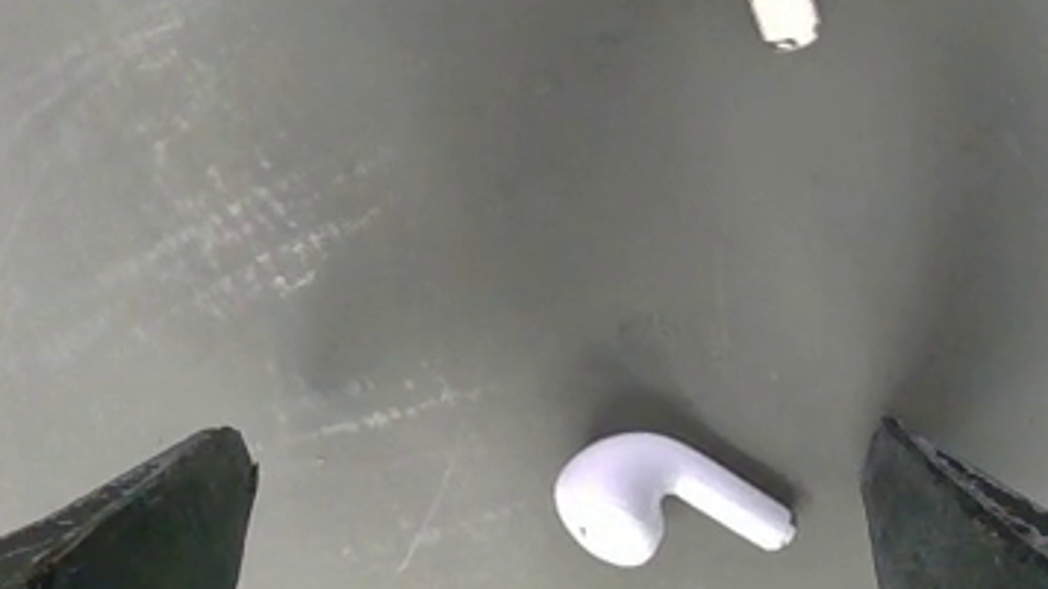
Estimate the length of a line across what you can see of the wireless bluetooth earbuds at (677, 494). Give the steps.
Physical span ≈ 2.6 cm
Edge pixels: (558, 509), (751, 485)
Span in pixels = √((751 - 558)² + (509 - 485)²) = 194 px
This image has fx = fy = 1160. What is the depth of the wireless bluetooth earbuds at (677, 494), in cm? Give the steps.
Depth = focal length × physical span / span in pixels = 1160 × 2.6 / 194 = 15.5 cm
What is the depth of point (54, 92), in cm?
14.8
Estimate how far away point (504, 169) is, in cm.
14.2
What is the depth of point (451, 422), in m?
0.160
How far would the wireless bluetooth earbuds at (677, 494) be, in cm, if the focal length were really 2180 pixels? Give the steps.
Depth = focal length × physical span / span in pixels = 2180 × 2.6 / 194 = 29.2 cm
